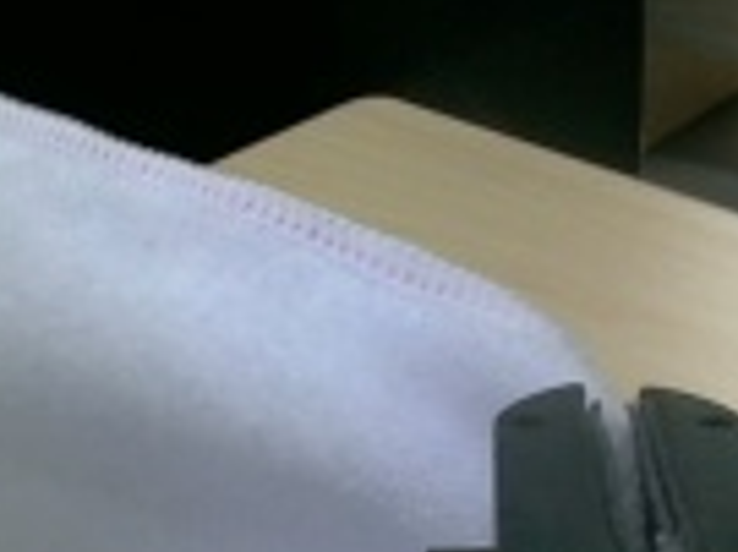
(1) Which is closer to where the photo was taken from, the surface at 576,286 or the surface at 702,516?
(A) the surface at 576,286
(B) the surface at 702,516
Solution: B
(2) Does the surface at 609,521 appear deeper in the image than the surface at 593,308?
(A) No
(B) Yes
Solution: A
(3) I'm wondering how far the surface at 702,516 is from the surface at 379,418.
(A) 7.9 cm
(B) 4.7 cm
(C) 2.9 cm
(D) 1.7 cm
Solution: B
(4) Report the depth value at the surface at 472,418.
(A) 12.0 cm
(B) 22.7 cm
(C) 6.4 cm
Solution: A
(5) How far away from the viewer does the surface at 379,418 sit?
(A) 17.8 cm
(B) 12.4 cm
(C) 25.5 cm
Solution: B
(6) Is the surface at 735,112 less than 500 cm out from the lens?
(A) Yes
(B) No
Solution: A
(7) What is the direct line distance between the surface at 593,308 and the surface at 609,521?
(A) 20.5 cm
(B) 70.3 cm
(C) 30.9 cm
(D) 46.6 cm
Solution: D
